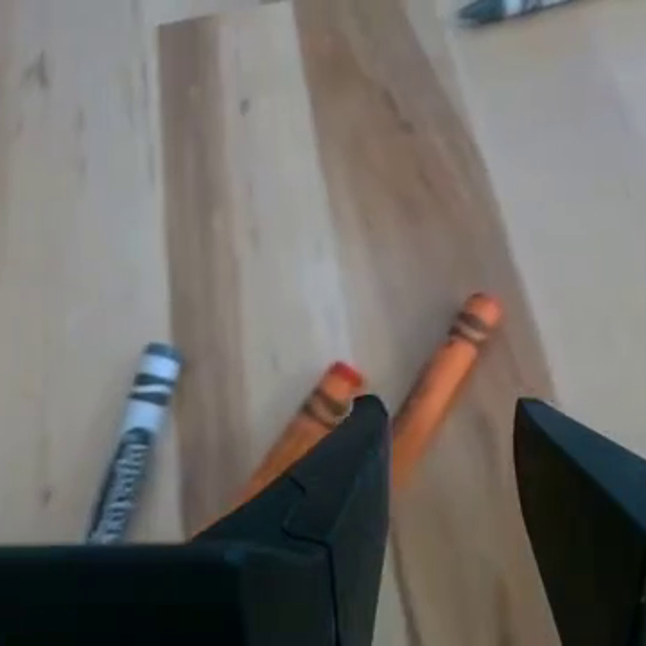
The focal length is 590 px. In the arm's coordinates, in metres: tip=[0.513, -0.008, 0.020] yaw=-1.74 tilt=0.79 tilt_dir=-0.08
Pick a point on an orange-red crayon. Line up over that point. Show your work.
Orange-red crayon: at (435, 392)
Spot straight below the gripper: (459, 449)
Offset right in the image ≈ -0.005 m
Offset up in the image ≈ 0.012 m
Image right, in the arm's axes = (cos(yaw), sin(yaw)) = (cos(-1.74), sin(-1.74)) = (-0.168, -0.986)
Image up, in the arm's axes = (-sin(yaw), cos(yaw)) = (0.986, -0.168)
Move = offset right × image right + offset up × image up = -0.005 × (-0.168, -0.986) + 0.012 × (0.986, -0.168) = (0.013, 0.003) m
Goal = tip + move = (0.513, -0.008) + (0.013, 0.003) = (0.526, -0.005) m
Length of the move = √(0.013² + 0.003²) = 0.013 m
Lined up before the move (within 0.02 m)? 0.013 < 0.02, so yes
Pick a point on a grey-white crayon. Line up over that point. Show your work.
Grey-white crayon: at (148, 404)
Spot straight below the gripper: (459, 449)
Offset right in the image ≈ -0.071 m
Offset up in the image ≈ 0.009 m
Image right, in the arm's axes = (cos(yaw), sin(yaw)) = (cos(-1.74), sin(-1.74)) = (-0.168, -0.986)
Image up, in the arm's axes = (-sin(yaw), cos(yaw)) = (0.986, -0.168)
Move = offset right × image right + offset up × image up = -0.071 × (-0.168, -0.986) + 0.009 × (0.986, -0.168) = (0.021, 0.068) m
Goal = tip + move = (0.513, -0.008) + (0.021, 0.068) = (0.534, 0.060) m
Length of the move = √(0.021² + 0.068²) = 0.071 m
Lined up before the move (within 0.02 m)? 0.071 ≥ 0.02, so no
